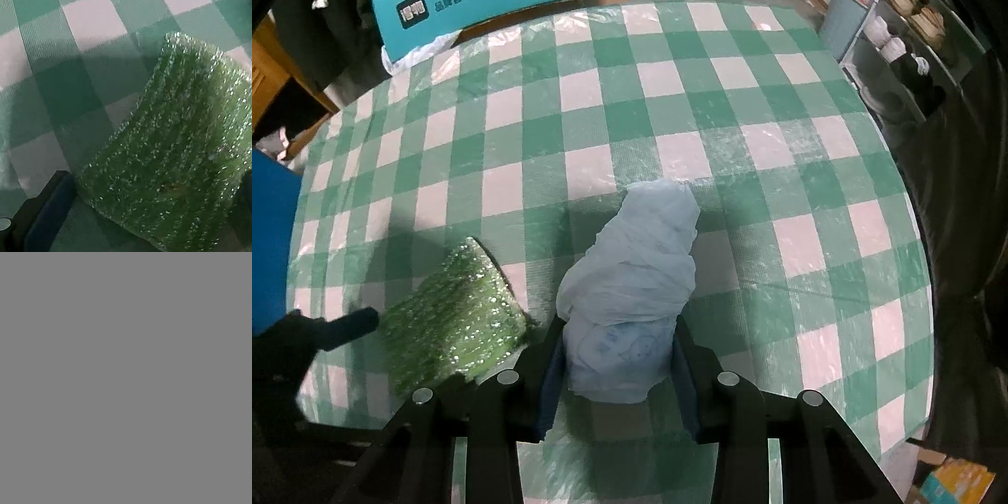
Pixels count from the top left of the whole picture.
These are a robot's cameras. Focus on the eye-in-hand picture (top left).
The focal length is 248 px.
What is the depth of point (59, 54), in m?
0.131
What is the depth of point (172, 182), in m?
0.110
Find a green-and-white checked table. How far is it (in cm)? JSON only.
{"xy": [87, 3], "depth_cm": 13.9}
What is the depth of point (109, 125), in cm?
12.6
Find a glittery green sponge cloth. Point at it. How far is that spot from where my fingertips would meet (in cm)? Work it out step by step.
Where the fingertips would meet: pixel (158, 170), depth ~ 13.1 cm
Glittery green sponge cloth: pixel (188, 149), depth ~ 11.4 cm
Ahead = object depth - fingertip depth = 11.4 - 13.1 = -1.7 cm
Right of the fingertips ~ 1.4 cm
Down from the fingertips ~ -1.4 cm
Total distance = sqrt(ahead**2 + right**2 + down**2) = sqrt((-1.7)**2 + 1.4**2 + (-1.4)**2) = 2.6 cm
